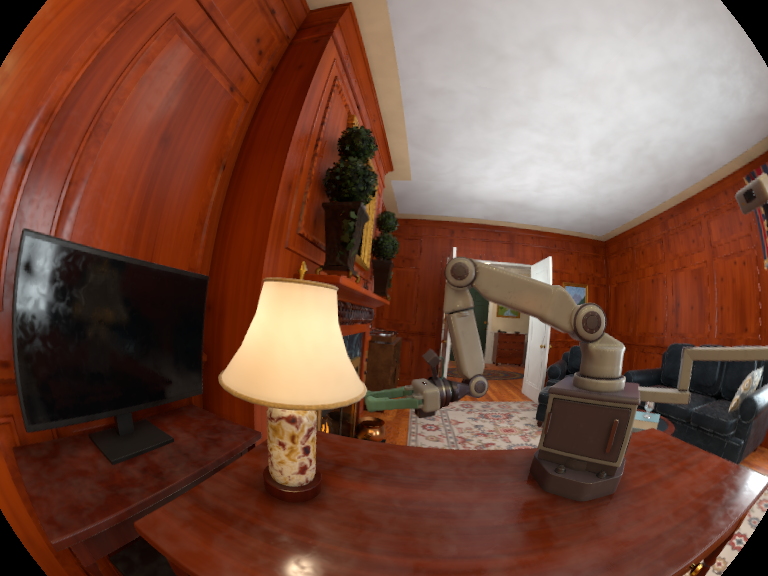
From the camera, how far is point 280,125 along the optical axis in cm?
83.6

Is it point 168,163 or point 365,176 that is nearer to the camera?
point 168,163

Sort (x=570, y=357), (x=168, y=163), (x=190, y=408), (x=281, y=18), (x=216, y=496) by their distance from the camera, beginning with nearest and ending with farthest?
(x=216, y=496) < (x=168, y=163) < (x=190, y=408) < (x=281, y=18) < (x=570, y=357)

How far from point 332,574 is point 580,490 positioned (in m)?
0.448

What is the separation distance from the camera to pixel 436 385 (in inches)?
18.98

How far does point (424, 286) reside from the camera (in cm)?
414.7

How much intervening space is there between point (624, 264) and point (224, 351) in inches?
203.03

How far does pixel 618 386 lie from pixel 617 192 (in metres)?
3.230

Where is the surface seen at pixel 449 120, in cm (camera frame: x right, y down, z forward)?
(53.6, -137.2, 184.6)

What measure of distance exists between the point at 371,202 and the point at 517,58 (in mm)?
1553

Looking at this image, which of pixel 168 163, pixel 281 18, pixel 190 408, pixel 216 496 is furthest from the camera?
pixel 281 18

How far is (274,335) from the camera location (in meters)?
0.337

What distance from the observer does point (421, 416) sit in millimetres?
481

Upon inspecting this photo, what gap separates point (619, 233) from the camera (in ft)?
10.452

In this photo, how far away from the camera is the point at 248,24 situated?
60.8 centimetres

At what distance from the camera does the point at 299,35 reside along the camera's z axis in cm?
93.4

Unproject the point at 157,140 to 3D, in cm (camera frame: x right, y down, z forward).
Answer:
(-63.1, -41.1, 47.1)

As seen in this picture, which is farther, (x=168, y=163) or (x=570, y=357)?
(x=570, y=357)

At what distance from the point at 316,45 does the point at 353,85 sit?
1.572 feet

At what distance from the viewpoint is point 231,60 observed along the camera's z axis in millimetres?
633

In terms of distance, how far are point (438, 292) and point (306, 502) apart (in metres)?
3.902

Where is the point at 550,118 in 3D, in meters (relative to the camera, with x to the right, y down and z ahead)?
(1.312, -1.336, 1.518)

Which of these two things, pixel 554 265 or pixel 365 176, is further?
pixel 554 265
